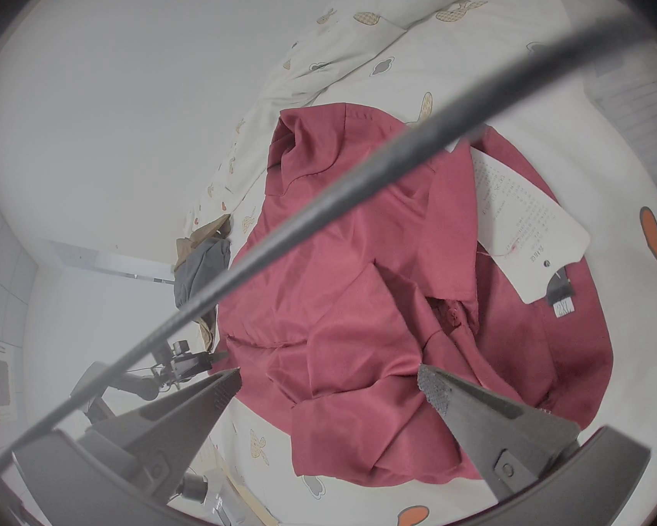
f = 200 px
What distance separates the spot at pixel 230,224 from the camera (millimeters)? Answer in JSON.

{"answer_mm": 709}

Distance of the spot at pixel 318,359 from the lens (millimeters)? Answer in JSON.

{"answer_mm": 142}

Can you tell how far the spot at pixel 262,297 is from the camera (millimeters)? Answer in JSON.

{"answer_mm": 309}

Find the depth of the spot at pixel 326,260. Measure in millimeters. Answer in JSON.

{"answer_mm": 216}

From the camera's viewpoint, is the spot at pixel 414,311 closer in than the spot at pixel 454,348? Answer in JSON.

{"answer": false}

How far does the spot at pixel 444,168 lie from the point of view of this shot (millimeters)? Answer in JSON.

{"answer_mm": 120}

